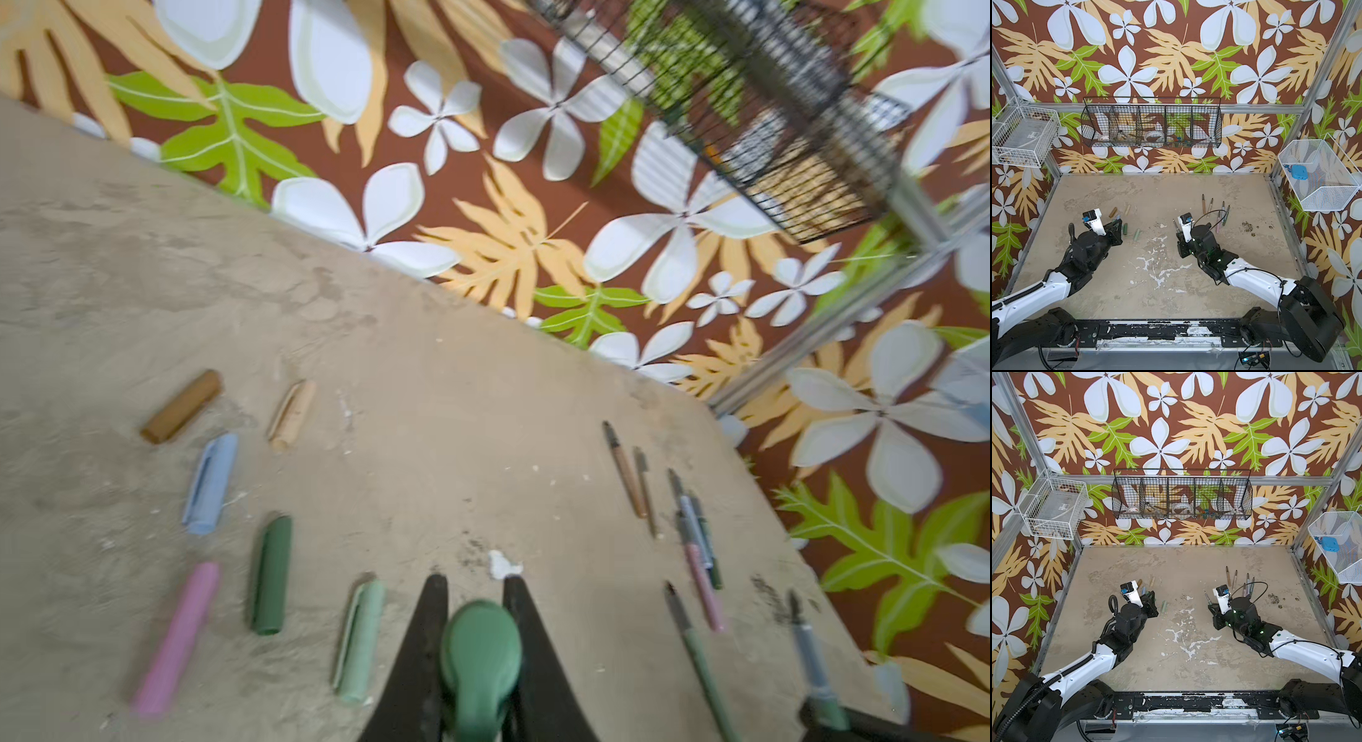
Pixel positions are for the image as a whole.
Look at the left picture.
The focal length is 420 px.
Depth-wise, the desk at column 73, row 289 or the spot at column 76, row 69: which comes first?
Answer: I'd say the desk at column 73, row 289.
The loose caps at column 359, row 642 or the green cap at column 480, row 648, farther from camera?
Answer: Farther: the loose caps
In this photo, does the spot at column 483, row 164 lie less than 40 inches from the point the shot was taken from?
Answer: Yes
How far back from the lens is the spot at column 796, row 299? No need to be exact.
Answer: Maybe 28 inches.
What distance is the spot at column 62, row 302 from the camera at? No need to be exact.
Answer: About 10 inches.
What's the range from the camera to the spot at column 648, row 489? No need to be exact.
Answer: 20 inches or so.
